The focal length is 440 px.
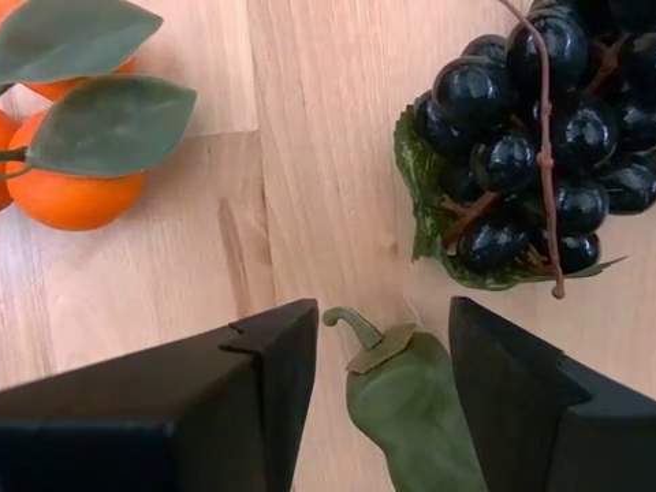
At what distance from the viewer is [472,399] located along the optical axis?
88 mm

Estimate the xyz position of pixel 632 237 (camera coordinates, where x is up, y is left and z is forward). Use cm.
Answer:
(0.3, -10.5, 14.8)

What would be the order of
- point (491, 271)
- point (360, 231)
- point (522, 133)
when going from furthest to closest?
point (360, 231) → point (491, 271) → point (522, 133)

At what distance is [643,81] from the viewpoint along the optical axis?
0.102 metres

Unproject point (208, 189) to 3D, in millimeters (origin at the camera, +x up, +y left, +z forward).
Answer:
(21, 44, 166)

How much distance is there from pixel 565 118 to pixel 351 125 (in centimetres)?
7.3

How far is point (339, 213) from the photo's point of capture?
16.0 cm

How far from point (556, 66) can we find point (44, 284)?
193mm

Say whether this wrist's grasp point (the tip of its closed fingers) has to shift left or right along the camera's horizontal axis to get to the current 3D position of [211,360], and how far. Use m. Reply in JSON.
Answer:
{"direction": "left", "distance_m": 0.029}

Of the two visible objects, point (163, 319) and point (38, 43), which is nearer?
point (38, 43)

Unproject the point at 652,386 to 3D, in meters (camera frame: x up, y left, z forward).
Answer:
(-0.050, -0.115, 0.152)

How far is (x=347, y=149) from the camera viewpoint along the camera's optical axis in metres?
0.158

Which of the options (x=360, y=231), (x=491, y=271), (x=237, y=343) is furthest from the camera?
(x=360, y=231)

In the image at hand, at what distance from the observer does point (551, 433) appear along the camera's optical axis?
6.1cm

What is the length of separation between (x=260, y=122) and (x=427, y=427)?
11.7 centimetres

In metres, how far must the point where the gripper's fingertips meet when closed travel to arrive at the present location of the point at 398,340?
0.039

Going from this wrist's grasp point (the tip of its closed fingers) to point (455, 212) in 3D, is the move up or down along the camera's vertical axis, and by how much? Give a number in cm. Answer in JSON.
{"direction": "up", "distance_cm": 2.9}

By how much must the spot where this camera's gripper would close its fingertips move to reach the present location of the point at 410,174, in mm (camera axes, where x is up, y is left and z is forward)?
(40, -12, 24)

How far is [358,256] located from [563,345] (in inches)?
3.13

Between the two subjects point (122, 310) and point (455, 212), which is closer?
point (455, 212)

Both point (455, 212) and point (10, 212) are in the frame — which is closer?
point (455, 212)

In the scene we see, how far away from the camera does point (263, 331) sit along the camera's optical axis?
0.082 meters

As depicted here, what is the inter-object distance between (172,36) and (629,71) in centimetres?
14.6

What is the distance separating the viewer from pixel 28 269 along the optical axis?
0.584 ft

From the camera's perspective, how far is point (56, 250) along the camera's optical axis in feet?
0.577

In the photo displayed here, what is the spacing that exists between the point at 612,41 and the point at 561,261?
6.1cm

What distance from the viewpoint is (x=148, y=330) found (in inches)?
6.85
